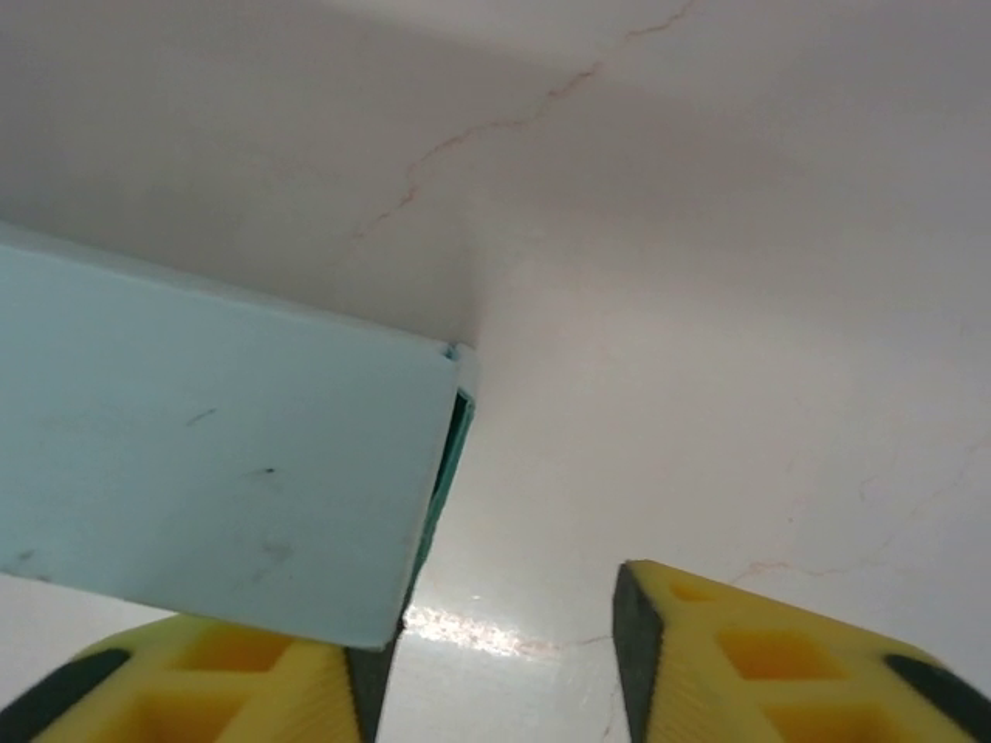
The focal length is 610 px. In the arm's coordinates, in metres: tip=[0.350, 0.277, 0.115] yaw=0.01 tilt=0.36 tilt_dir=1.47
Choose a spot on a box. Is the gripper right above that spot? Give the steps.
Box: pixel (217, 465)
Spot straight below the gripper: (486, 443)
Offset right in the picture ≈ -0.035 m
Offset up in the picture ≈ 0.024 m, ignoring height (the point only appears below the landing spot because of the viewpoint)
Picture right, in the arm's axes = (cos(yaw), sin(yaw)) = (cos(0.01), sin(0.01)) = (1.000, 0.010)
Picture up, in the arm's axes = (-sin(yaw), cos(yaw)) = (-0.010, 1.000)
Move = offset right × picture right + offset up × picture up = -0.035 × (1.000, 0.010) + 0.024 × (-0.010, 1.000) = (-0.035, 0.024) m
Goal = tip + move = (0.350, 0.277) + (-0.035, 0.024) = (0.315, 0.301) m
Length of the move = √((-0.035)² + 0.024²) = 0.042 m
Lined up (within 0.02 m)? 0.042 ≥ 0.02, so no
